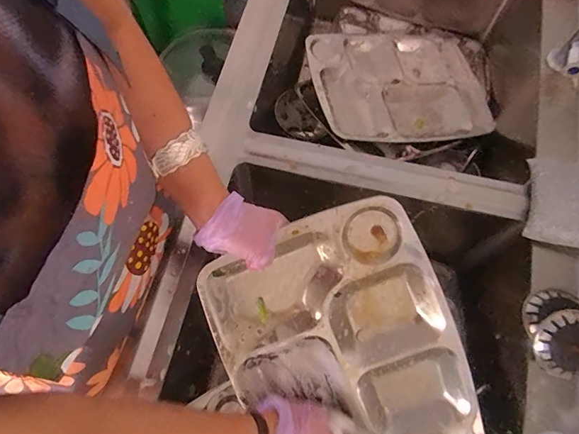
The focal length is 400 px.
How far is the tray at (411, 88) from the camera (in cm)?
74.4
